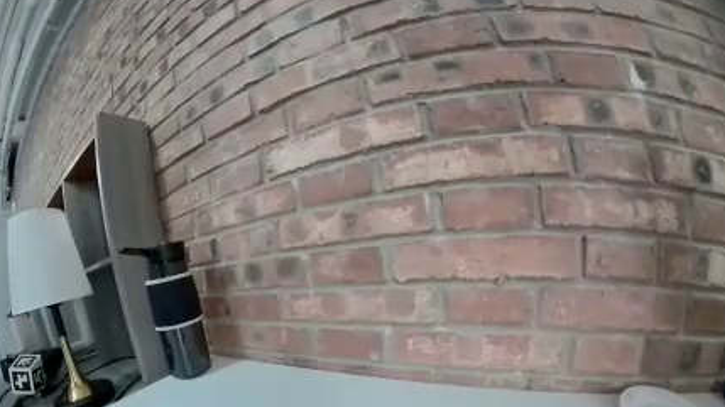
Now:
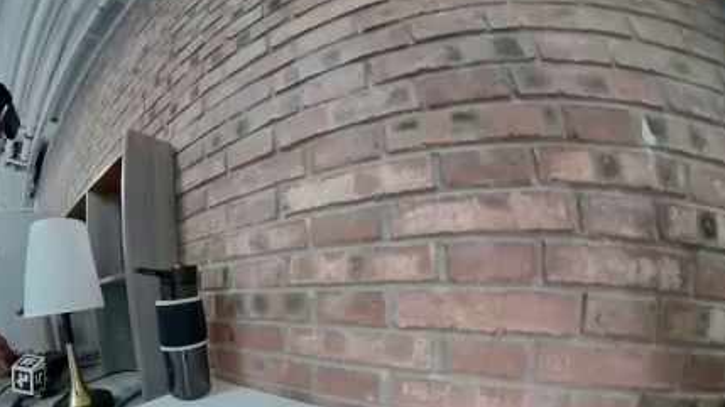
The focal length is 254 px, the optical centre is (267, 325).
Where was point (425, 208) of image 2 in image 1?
[415, 158]
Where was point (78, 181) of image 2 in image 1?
[53, 174]
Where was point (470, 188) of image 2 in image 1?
[460, 135]
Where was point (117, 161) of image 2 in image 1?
[90, 145]
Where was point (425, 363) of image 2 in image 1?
[428, 316]
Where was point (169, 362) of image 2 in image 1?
[166, 343]
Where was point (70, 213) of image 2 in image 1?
[47, 206]
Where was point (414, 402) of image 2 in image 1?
[420, 357]
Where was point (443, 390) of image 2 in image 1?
[449, 342]
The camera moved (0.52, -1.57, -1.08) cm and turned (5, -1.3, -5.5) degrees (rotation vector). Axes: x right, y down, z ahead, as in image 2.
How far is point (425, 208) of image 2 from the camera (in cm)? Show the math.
In image 1: (415, 158)
Lens distortion: too large to triangulate
Depth by eye ≈ 27.7 cm
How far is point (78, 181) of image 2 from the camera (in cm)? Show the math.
In image 1: (53, 174)
Lens distortion: too large to triangulate
Depth by eye ≈ 111.1 cm
